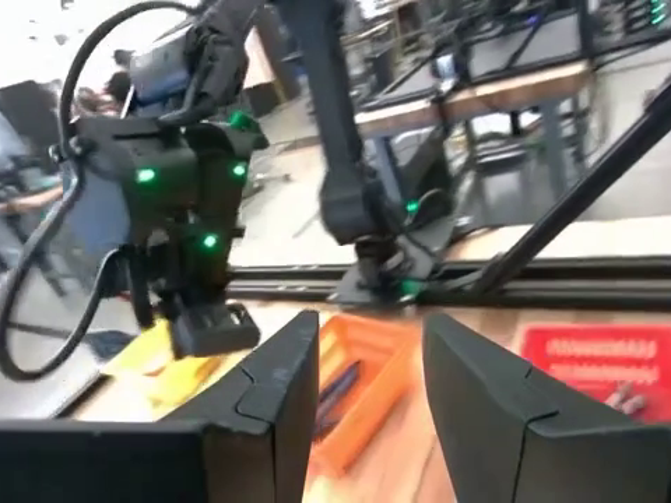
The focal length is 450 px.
Input: Wrist camera view: which way, up or down, to aim the gripper at the red tray seen at (593,356)?
Output: down
Input: Compute the lateral displacement of the red tray seen at (593,356) from the center of the fingertips. Measure in cm. No need to be exact.
Output: 20 cm to the right
Input: What is the depth gap between the gripper fingertips and the red tray seen at (593,356), along the approach direction only, in cm? No need to be exact.
Output: 23 cm
